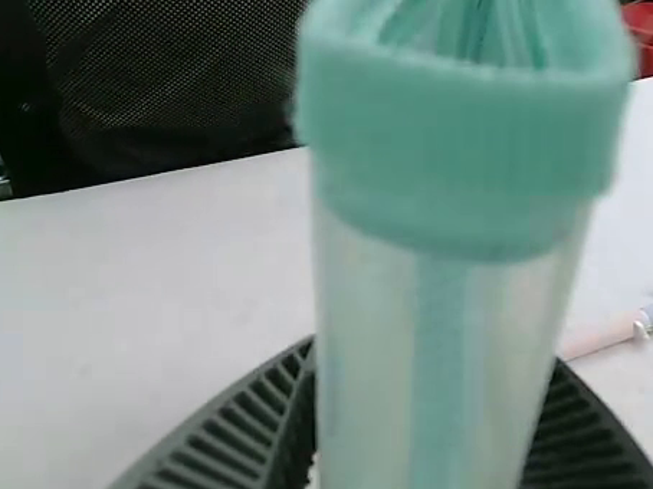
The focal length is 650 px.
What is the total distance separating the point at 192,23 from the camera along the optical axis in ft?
1.895

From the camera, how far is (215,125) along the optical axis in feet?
2.142

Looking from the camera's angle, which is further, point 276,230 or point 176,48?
point 176,48

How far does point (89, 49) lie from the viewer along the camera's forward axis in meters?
0.569

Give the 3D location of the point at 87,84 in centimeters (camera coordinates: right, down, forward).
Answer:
(-21.2, -14.3, 59.1)

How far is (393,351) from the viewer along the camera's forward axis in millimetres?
99

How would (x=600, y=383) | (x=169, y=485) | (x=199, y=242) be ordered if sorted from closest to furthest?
1. (x=169, y=485)
2. (x=600, y=383)
3. (x=199, y=242)

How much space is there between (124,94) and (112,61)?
1.30 inches

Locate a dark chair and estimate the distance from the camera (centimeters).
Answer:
(125,33), 56.9 centimeters

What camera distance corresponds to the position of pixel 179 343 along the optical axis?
339mm

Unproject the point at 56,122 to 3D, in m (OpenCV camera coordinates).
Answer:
(-0.244, -0.111, 0.608)

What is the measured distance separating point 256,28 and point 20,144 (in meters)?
0.245

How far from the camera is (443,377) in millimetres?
98

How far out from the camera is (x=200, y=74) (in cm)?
61.4

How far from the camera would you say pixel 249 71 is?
0.627 meters

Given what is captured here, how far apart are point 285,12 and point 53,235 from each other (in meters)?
0.300

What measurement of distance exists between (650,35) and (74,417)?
67.59 inches

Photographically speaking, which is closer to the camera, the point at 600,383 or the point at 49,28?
the point at 600,383
